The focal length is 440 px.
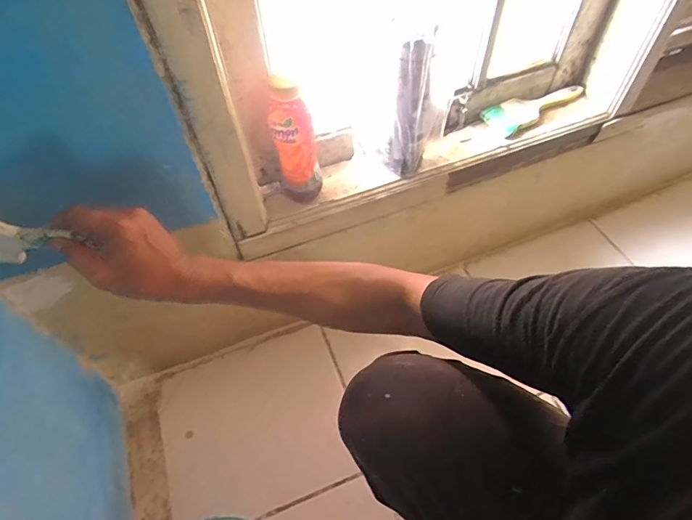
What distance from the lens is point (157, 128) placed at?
0.459 m

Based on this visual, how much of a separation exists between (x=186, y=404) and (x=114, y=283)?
16.48 inches

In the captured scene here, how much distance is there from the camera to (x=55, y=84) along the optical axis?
39.5cm

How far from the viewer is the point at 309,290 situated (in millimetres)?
451

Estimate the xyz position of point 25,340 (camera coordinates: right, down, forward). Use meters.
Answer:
(-0.399, 0.100, 0.544)

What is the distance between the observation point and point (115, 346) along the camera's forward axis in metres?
0.702

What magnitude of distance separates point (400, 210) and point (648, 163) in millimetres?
544

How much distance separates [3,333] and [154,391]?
12.19 inches

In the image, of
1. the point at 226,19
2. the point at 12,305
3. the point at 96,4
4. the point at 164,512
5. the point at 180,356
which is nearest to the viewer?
the point at 96,4

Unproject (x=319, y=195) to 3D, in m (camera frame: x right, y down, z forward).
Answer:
(-0.040, -0.099, 0.666)

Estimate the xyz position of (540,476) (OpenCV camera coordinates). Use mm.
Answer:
(153, 171, 345)

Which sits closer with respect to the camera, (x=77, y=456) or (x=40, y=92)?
(x=40, y=92)

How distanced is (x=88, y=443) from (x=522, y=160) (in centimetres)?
78.8

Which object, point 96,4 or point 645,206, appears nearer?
point 96,4

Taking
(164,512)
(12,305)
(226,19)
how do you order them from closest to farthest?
1. (226,19)
2. (12,305)
3. (164,512)

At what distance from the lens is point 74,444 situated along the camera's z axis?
1.899ft

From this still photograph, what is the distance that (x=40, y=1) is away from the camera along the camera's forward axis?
13.77 inches

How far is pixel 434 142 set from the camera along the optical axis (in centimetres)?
68.7

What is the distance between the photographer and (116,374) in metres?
0.778

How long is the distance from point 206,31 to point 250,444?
59.8 centimetres

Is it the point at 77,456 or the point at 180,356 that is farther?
the point at 180,356

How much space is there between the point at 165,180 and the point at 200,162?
46mm

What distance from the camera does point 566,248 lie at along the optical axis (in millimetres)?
899
